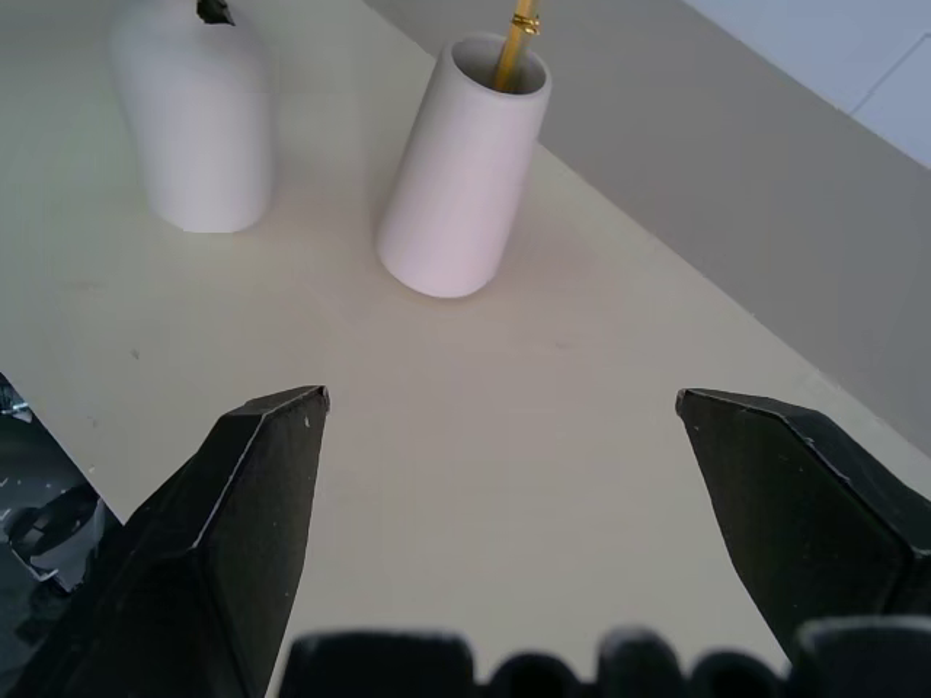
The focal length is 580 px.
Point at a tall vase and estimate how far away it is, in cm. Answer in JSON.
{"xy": [192, 76], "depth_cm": 26.9}
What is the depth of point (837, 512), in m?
0.066
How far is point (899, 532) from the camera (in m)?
0.060
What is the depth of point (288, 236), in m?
0.365
